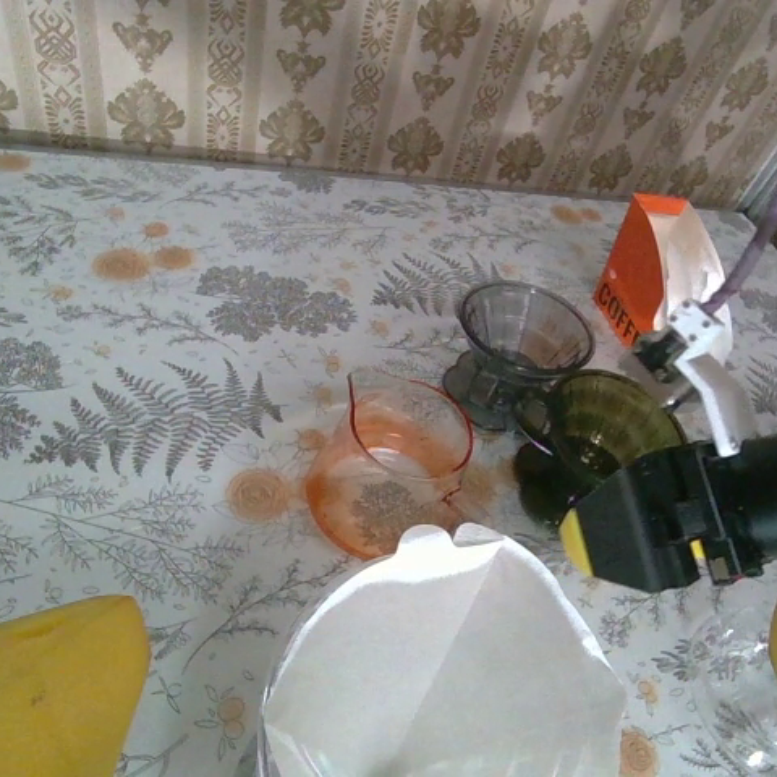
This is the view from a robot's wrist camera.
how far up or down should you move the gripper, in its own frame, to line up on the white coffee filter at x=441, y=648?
4 inches down.
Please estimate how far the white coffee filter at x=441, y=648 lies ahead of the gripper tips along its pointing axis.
4 inches.
